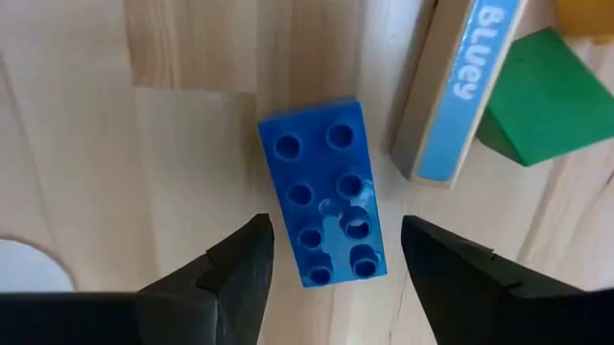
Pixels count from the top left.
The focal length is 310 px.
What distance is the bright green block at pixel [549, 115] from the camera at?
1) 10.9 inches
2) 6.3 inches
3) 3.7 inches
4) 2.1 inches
3)
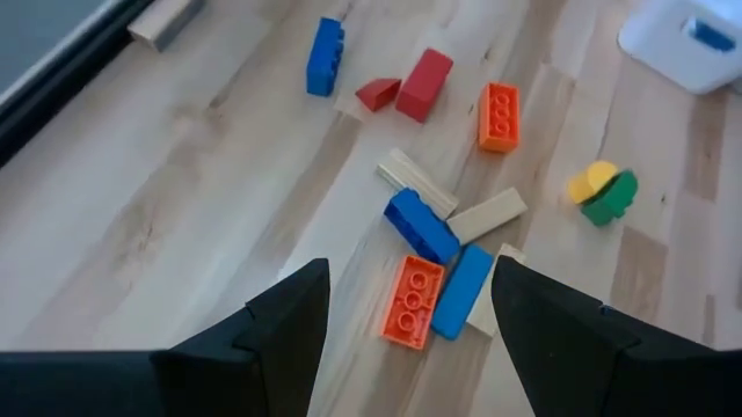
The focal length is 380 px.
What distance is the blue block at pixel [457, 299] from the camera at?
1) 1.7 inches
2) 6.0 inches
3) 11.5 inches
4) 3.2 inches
3)
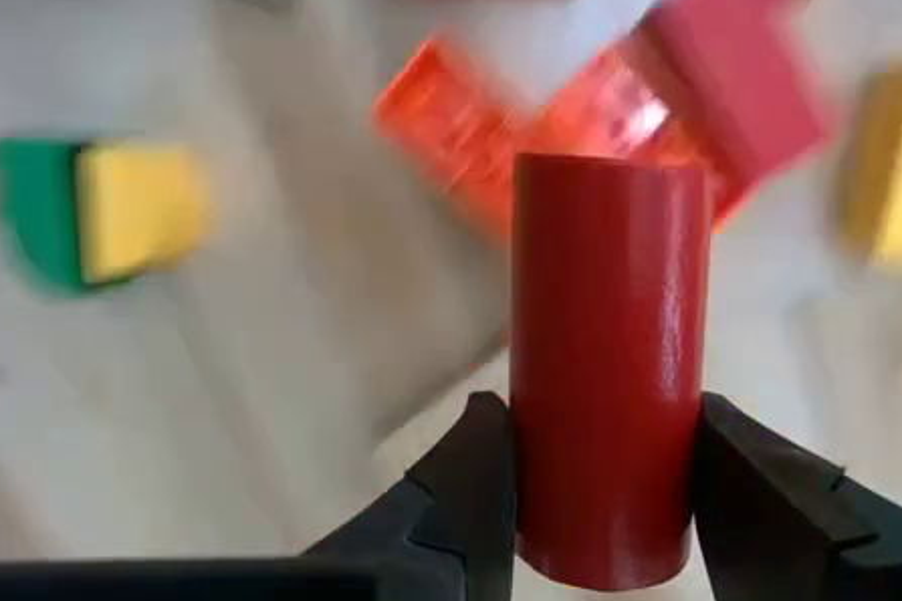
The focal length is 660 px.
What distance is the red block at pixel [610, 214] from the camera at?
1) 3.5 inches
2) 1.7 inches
1)
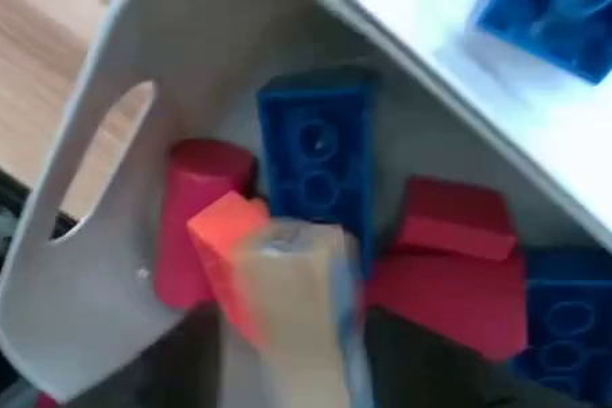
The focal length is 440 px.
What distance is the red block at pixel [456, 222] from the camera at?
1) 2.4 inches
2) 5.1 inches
2)
